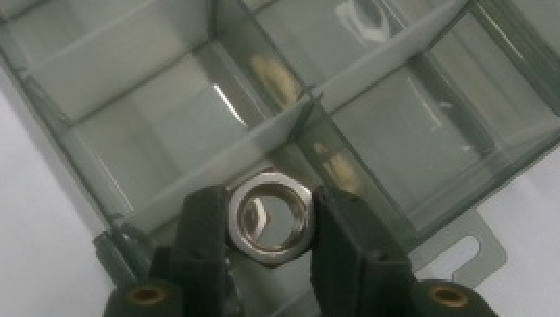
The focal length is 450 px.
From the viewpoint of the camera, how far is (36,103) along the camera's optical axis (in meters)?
0.118

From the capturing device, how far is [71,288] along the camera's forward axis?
0.469ft

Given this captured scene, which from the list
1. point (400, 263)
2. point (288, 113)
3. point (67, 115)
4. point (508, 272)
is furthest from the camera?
point (508, 272)

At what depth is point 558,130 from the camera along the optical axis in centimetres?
14.0

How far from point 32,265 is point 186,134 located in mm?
70

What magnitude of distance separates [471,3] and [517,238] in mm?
83

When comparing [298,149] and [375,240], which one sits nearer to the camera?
[375,240]

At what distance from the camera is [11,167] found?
0.491 ft

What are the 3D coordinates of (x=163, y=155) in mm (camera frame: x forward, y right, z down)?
(158, -42, -1)

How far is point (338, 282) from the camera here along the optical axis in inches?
3.20

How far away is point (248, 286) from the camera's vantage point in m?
0.149

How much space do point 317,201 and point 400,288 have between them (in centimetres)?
2.8

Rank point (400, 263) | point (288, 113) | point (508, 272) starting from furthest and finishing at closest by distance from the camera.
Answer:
1. point (508, 272)
2. point (288, 113)
3. point (400, 263)

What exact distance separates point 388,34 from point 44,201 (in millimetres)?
140

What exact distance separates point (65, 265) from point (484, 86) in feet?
0.538

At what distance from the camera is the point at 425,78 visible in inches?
7.00

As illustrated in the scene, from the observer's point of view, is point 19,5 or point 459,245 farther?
point 19,5

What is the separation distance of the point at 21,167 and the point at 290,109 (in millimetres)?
98

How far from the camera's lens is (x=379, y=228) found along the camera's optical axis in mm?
83

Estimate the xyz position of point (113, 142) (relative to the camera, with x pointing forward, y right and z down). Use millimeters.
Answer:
(156, -59, -6)

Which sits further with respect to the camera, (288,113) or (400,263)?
(288,113)

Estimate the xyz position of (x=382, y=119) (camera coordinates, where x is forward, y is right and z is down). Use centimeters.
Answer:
(17.2, 3.6, -1.4)

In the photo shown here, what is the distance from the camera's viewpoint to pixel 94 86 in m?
0.142
